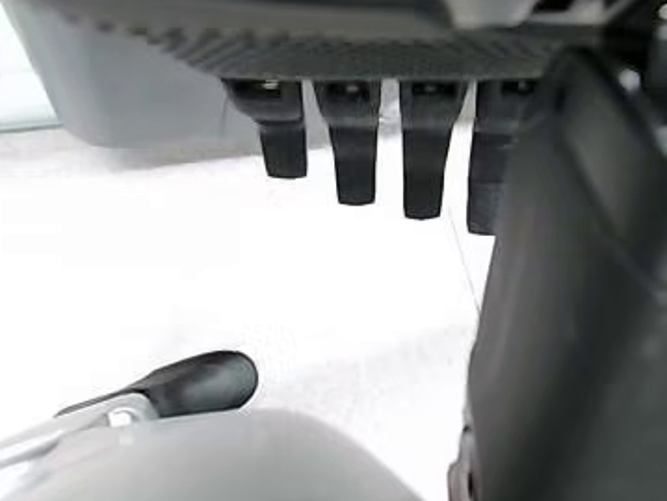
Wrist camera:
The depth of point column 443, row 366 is 63.9 centimetres.
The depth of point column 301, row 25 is 6.3 centimetres.
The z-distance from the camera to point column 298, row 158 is 14.1 centimetres.
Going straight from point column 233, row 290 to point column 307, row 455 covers 44.6 centimetres.
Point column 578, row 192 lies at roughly 6.1 centimetres from the camera.
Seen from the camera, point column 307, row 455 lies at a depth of 15.9 centimetres.
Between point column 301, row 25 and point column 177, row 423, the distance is 14.0 centimetres.
